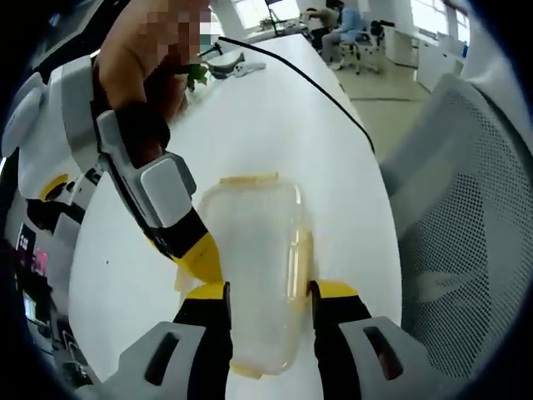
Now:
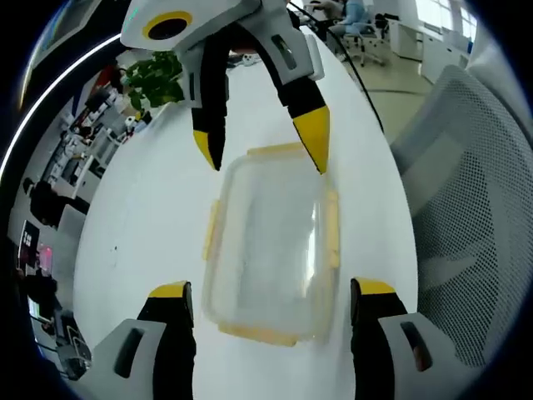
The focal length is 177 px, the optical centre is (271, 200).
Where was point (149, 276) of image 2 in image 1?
[137, 293]
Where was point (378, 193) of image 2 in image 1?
[362, 220]
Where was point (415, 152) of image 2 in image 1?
[405, 172]
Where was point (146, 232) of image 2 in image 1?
[134, 249]
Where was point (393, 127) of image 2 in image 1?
[388, 137]
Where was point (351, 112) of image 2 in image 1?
[338, 129]
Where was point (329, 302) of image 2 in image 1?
[305, 332]
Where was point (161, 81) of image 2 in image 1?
hidden
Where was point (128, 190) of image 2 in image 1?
[119, 204]
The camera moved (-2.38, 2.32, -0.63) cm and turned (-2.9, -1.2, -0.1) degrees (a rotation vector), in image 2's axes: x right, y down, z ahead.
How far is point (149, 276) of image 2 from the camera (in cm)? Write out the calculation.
Same point in image 1: (137, 293)
Lens distortion: too large to triangulate
Depth ≈ 24.5 cm
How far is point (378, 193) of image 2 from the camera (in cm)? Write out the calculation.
Same point in image 1: (362, 220)
Lens distortion: too large to triangulate
Depth ≈ 19.8 cm
